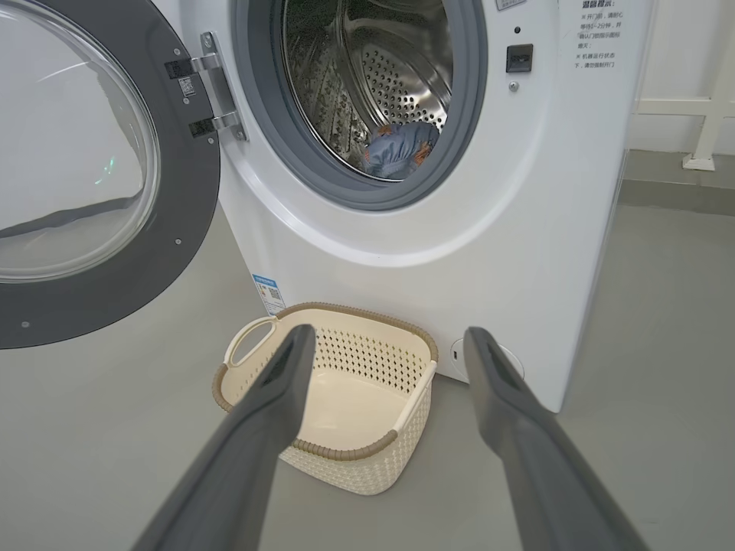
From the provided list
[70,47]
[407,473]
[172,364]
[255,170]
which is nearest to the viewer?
[70,47]

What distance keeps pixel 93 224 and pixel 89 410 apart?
1.344ft

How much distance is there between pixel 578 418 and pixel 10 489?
82.2 cm

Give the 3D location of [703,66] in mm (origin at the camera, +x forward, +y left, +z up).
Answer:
(737, -699, 435)

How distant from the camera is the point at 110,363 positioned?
2.476ft

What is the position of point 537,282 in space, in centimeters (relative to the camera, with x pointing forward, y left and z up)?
(38.4, -17.5, -0.7)

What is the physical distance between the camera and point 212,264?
3.342 feet

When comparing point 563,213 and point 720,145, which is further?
point 720,145

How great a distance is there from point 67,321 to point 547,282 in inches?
21.38

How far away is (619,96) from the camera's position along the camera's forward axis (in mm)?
264

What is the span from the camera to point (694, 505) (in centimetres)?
38.0

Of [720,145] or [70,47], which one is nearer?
[70,47]

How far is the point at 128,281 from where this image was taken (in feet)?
1.556

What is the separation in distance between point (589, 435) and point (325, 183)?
1.532 ft

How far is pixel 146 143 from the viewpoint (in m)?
0.436

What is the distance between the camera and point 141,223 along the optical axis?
1.515ft

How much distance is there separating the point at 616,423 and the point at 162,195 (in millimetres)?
642

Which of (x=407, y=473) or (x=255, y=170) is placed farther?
(x=255, y=170)

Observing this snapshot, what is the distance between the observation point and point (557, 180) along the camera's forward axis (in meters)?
0.319

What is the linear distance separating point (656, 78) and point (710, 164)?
0.226 meters

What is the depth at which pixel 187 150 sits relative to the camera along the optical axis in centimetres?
47.4

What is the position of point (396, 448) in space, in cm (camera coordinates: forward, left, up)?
(38.7, -3.0, -17.8)

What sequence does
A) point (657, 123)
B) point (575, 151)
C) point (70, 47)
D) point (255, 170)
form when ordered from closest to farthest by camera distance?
point (575, 151)
point (70, 47)
point (255, 170)
point (657, 123)
